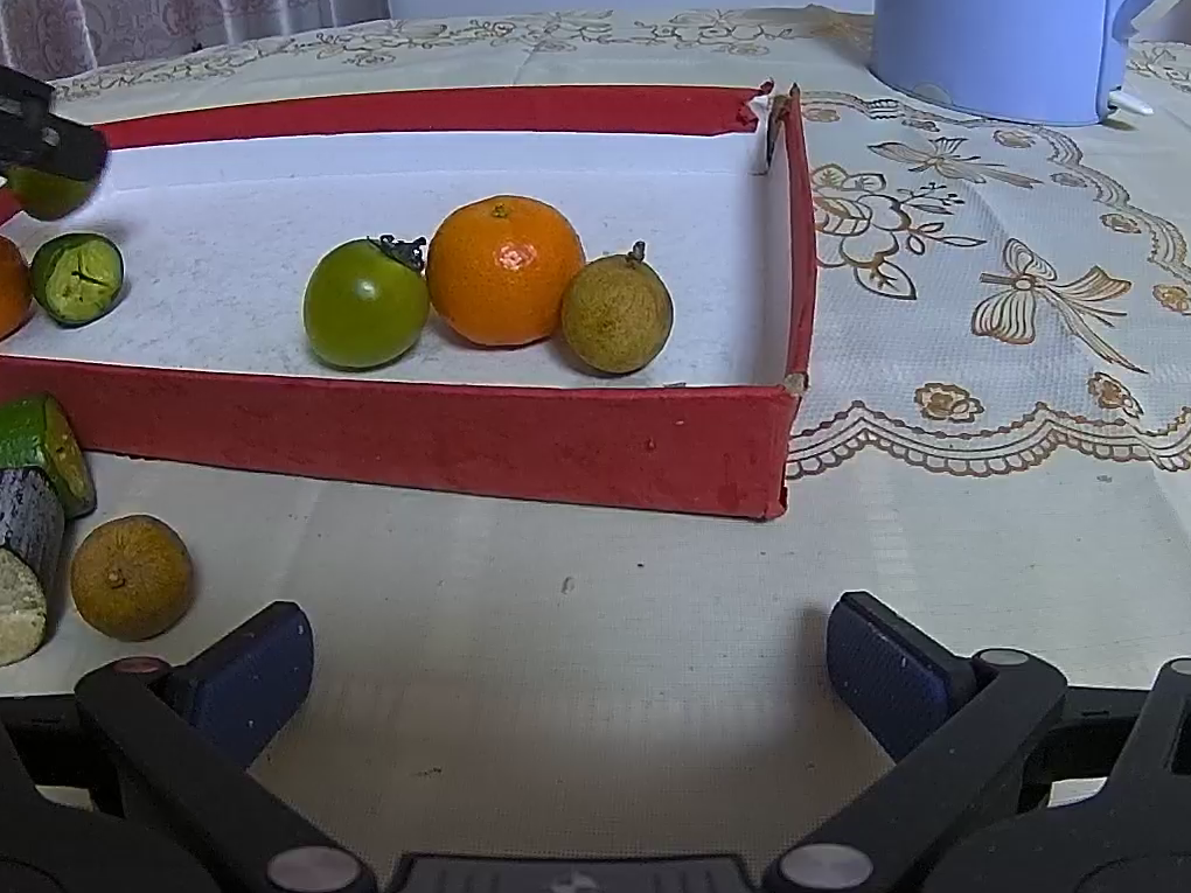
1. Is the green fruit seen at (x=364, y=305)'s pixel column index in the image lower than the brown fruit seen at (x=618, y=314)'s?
yes
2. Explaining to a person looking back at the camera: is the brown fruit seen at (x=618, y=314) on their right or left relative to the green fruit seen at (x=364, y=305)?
left
